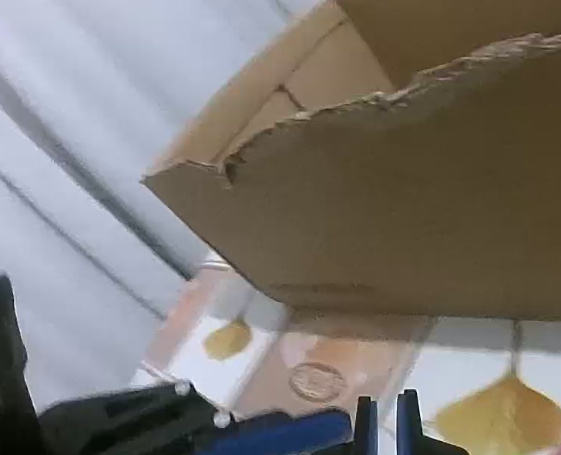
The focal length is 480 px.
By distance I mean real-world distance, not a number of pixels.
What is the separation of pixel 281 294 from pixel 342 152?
0.478 feet

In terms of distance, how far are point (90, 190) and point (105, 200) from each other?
0.05 meters

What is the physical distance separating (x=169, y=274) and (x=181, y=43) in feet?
2.31

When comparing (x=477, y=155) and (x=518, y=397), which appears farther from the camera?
(x=518, y=397)

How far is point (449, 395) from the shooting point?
0.549ft

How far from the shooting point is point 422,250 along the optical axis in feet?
0.53

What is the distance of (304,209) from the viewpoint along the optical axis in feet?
0.59

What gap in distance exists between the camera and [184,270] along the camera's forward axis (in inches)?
53.73

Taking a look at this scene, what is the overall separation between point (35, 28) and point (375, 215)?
1350mm

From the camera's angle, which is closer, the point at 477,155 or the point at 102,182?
the point at 477,155

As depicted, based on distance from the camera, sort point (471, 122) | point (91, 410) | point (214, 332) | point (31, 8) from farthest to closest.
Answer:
point (31, 8)
point (214, 332)
point (91, 410)
point (471, 122)

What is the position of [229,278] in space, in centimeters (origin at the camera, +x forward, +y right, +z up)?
(36.6, -4.0, -3.8)

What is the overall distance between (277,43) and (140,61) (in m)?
1.16

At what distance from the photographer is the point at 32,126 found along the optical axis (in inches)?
44.60

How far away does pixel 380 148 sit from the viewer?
13.3 centimetres

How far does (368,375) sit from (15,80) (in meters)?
1.28

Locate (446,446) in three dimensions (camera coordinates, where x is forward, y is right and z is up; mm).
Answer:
(88, 34, -46)

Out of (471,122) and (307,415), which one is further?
(307,415)

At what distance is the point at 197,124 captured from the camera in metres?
0.27

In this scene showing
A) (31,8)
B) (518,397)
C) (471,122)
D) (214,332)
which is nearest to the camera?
(471,122)

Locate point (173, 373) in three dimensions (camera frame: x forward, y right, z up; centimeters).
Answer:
(33.0, -8.1, -10.2)

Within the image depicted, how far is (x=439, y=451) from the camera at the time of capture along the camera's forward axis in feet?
0.28

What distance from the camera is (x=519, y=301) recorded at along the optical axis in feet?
0.52
